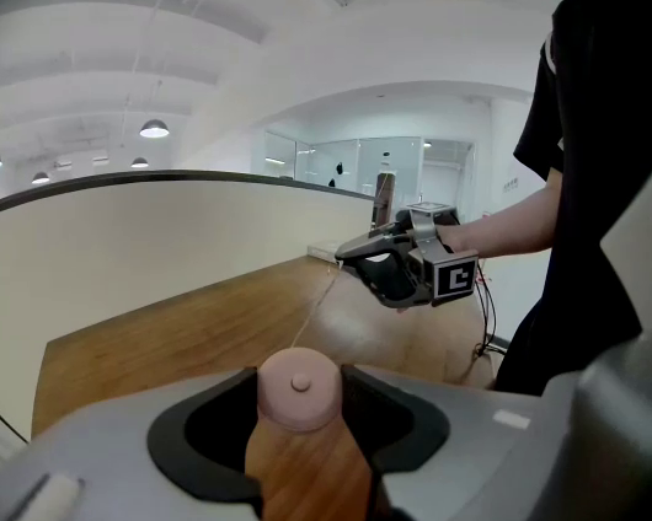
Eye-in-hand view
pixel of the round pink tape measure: (299, 391)
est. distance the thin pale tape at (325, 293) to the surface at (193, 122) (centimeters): 495.6
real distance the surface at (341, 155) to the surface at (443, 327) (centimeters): 460.4
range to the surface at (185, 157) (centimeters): 334.5
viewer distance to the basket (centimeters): Basket not found
